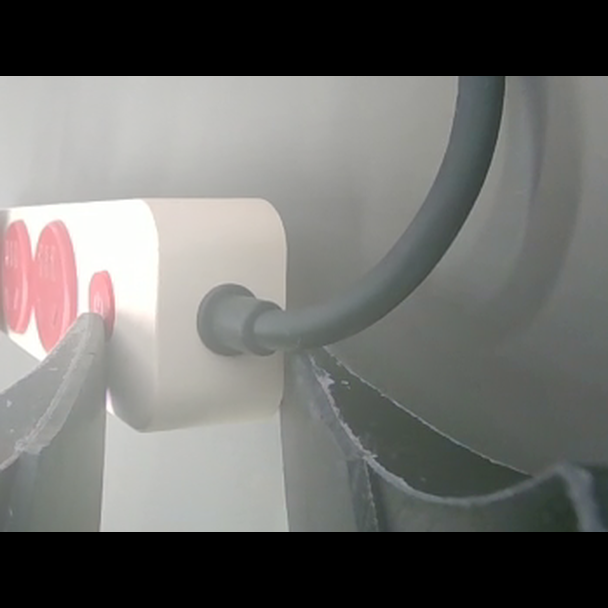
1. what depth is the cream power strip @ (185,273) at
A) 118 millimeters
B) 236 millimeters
A
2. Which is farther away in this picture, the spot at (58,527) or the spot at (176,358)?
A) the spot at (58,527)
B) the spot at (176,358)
B
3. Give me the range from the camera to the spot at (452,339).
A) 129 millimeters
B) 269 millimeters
A
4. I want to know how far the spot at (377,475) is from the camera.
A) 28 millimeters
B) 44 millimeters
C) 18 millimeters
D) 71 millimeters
D
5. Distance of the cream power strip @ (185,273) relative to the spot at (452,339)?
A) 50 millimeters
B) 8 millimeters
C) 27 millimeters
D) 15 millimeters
A
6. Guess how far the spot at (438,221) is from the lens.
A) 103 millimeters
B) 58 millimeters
A
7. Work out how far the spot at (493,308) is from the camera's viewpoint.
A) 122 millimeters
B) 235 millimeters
A
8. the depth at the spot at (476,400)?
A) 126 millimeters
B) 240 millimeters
A
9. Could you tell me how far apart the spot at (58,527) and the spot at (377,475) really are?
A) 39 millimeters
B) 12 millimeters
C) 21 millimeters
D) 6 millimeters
A
